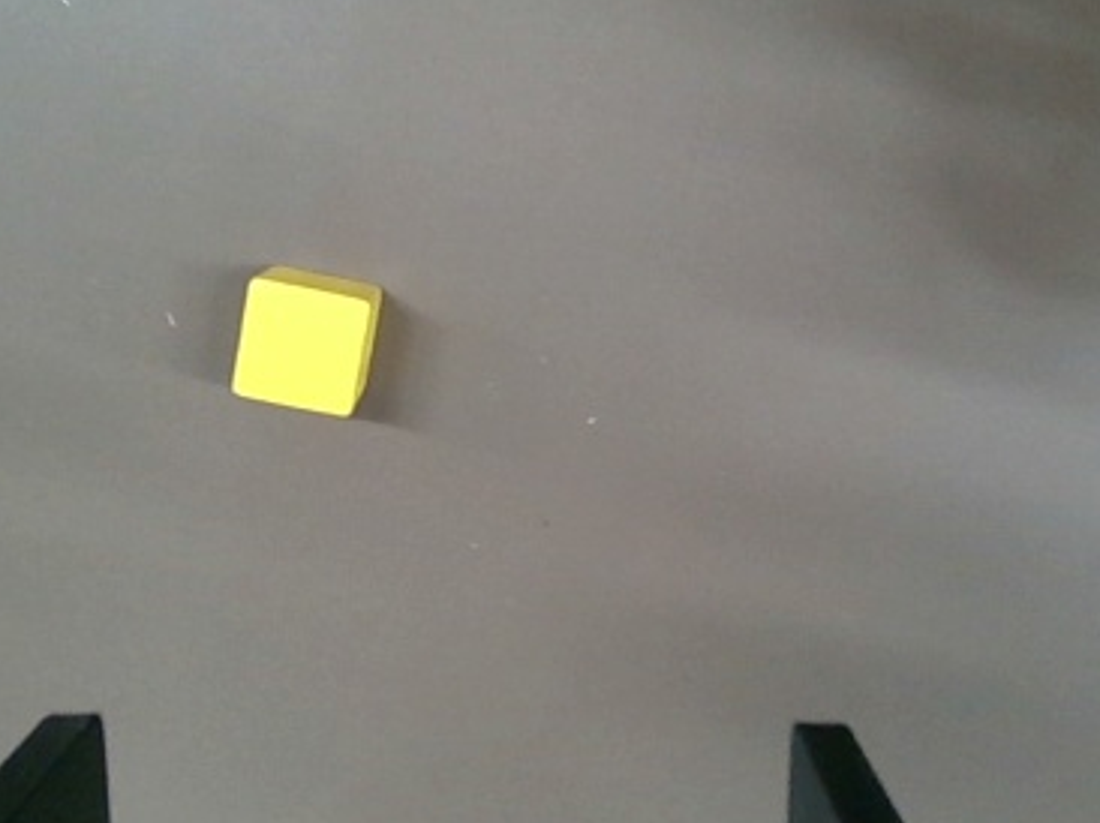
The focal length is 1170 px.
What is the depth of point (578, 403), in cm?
52.9
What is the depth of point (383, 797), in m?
0.56
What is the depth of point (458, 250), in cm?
51.7
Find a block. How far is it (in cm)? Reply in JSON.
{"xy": [308, 343], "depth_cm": 47.4}
